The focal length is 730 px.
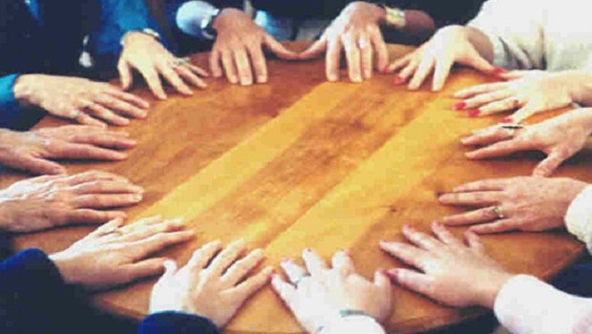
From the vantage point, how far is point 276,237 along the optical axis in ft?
3.28

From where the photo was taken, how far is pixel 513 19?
5.23ft

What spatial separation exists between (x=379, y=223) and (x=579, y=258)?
27 centimetres

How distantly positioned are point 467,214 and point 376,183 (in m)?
0.15

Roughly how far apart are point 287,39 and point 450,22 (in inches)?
17.5

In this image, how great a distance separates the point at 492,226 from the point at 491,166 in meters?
0.17

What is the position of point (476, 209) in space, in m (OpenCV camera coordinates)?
(0.26, 0.06, 1.04)

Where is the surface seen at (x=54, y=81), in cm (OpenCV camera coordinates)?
(-46, -16, 139)

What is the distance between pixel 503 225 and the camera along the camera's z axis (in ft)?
3.27

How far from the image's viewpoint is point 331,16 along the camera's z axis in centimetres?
193

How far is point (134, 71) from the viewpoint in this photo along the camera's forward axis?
4.89 ft

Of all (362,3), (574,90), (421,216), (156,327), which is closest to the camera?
(156,327)

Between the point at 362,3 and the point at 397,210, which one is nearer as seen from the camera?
the point at 397,210

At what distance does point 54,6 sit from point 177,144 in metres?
0.78

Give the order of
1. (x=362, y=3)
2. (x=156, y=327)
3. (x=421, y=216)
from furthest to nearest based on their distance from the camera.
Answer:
(x=362, y=3) > (x=421, y=216) > (x=156, y=327)

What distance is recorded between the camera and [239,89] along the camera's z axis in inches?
55.9

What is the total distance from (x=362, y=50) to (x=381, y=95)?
150mm

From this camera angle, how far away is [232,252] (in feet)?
3.16

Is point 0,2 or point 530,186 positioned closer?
point 530,186

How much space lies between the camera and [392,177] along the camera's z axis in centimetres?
112

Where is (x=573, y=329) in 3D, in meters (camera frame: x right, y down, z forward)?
(0.31, 0.18, 0.82)

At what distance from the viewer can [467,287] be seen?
2.93ft
